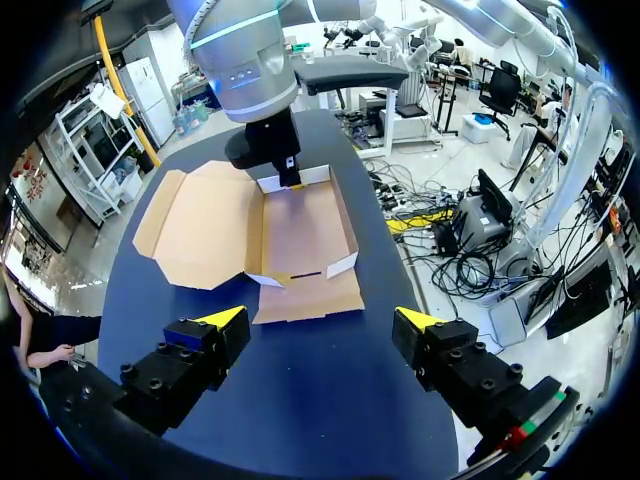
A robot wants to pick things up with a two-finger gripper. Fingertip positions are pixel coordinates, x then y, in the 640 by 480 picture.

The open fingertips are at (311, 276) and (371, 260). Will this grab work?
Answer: No

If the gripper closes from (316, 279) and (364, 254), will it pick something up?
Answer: No

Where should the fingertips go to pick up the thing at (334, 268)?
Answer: [[336, 259], [345, 277]]

